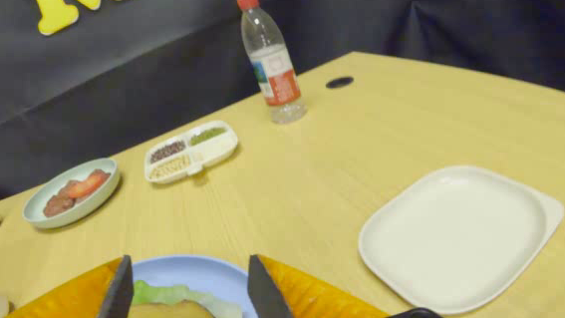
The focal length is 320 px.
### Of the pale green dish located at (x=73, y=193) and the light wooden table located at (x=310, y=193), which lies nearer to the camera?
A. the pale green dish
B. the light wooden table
B. the light wooden table

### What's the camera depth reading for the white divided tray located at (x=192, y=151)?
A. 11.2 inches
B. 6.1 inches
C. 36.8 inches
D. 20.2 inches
D. 20.2 inches

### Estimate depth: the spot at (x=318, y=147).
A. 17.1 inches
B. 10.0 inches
A. 17.1 inches

